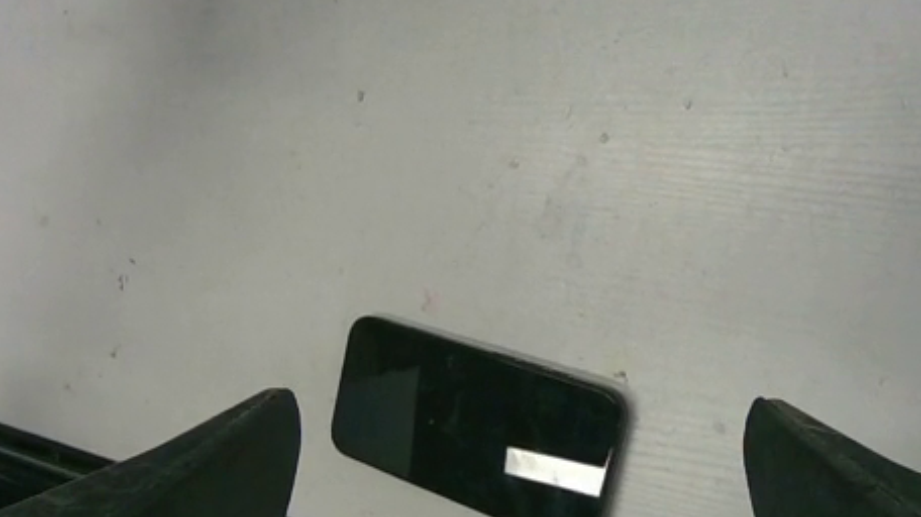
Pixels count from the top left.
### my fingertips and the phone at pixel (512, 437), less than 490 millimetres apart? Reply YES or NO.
YES

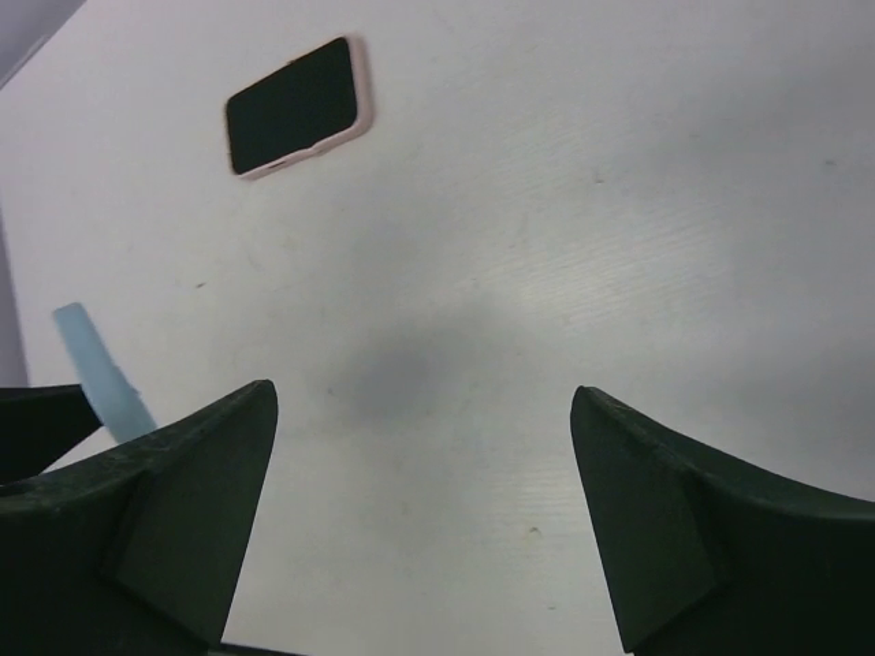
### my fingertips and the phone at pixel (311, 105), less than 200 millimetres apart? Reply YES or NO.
NO

